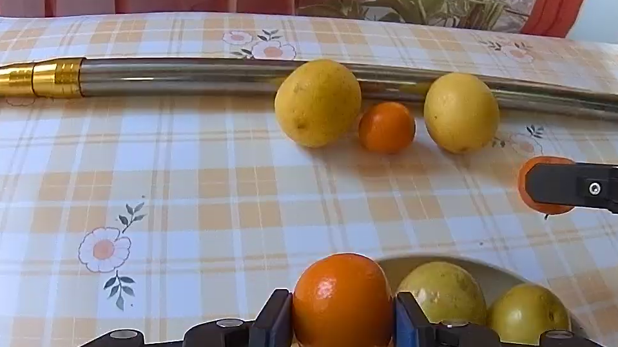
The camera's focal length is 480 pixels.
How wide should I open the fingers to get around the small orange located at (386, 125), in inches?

Somewhere near 1.5 inches.

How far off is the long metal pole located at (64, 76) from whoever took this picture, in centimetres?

30.6 centimetres from the camera.

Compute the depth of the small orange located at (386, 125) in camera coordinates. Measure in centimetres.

The depth is 32.0 centimetres.

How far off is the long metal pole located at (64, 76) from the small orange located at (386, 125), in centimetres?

I get 23.7 centimetres.

